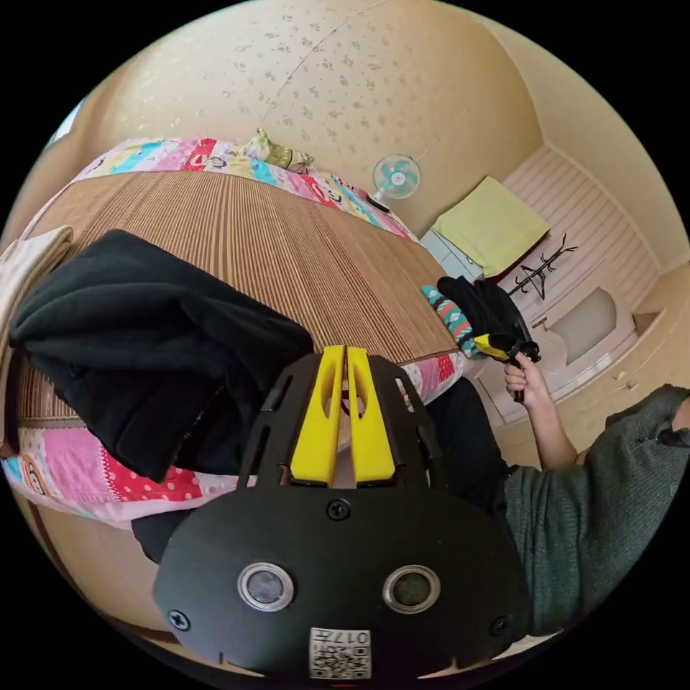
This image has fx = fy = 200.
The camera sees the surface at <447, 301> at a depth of 96.0 centimeters.
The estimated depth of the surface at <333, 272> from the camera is 67.0 centimeters.
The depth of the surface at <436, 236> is 268.7 centimeters.
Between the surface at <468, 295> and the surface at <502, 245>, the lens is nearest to the surface at <468, 295>.
